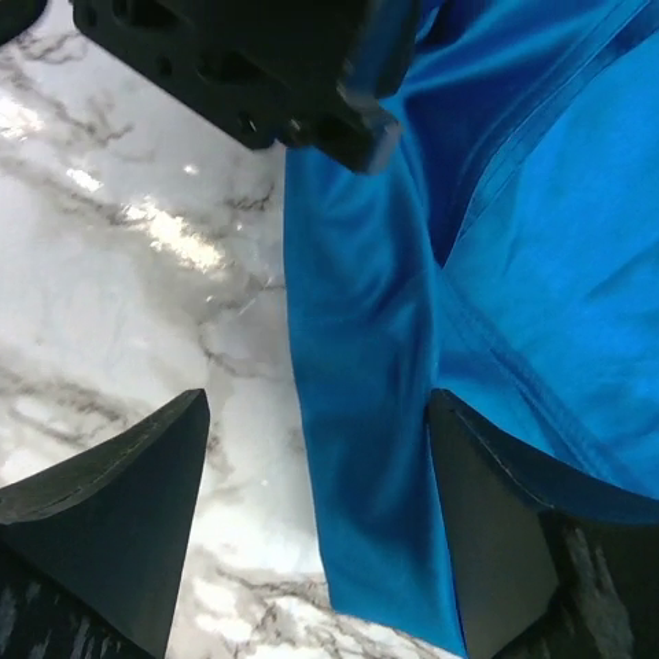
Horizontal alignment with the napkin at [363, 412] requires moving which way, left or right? Right
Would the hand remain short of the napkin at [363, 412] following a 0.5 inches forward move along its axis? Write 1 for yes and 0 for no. 1
